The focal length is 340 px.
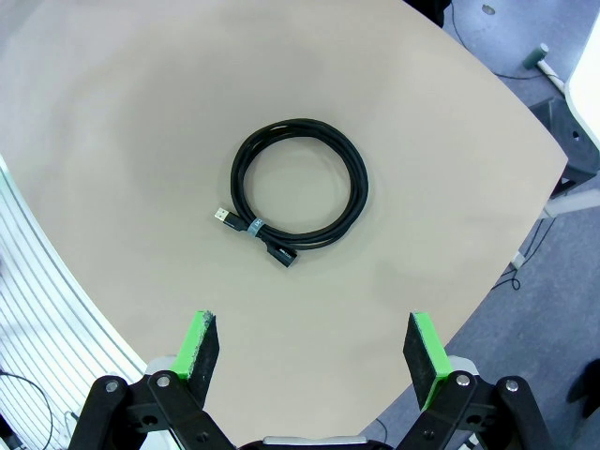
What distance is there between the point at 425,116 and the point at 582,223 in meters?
1.47

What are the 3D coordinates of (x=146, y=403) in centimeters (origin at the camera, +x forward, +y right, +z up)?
(8.2, -4.5, -4.9)

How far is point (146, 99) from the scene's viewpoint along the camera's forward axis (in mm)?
392

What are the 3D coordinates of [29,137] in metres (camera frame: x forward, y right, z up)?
(0.393, -0.426, 0.152)

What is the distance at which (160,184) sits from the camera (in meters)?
0.38

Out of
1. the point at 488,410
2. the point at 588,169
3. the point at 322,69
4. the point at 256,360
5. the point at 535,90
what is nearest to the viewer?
the point at 488,410

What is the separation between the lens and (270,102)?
1.278 ft

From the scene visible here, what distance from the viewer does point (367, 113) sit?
0.39m

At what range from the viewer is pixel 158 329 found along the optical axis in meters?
0.37

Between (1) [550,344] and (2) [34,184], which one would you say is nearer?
(2) [34,184]

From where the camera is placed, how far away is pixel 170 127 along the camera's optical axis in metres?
0.39

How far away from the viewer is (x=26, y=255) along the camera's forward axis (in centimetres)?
52.9

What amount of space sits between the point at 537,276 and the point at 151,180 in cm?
148.7

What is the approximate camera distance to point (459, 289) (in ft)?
1.22

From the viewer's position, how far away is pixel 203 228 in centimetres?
37.9

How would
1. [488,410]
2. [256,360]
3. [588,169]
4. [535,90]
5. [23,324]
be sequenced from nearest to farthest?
[488,410]
[256,360]
[23,324]
[588,169]
[535,90]

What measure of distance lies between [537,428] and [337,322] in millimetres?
310

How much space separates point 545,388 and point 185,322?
163.1cm

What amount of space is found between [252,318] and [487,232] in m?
0.30

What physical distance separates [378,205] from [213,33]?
0.32 m

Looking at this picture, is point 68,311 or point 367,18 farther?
point 68,311

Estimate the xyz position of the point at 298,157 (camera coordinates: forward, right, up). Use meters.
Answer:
(0.384, -0.003, 0.088)
